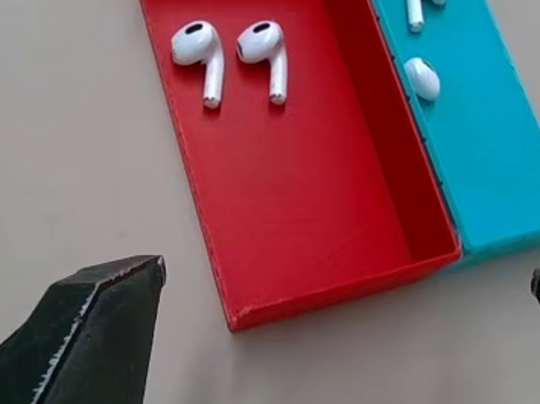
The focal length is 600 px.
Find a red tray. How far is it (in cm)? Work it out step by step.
Pixel: (323, 211)
Edge pixels: (174, 117), (389, 57)
Apparent size = √((389 - 174)² + (117 - 57)²) = 223 px
Actual size ≈ 8.0 cm
Depth = focal length × actual size / apparent size = 600 × 8.0 / 223 = 21.5 cm
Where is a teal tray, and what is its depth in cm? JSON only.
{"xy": [467, 61], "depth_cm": 25.1}
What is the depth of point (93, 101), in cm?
21.3
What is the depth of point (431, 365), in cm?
20.6
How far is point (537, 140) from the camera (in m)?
0.247
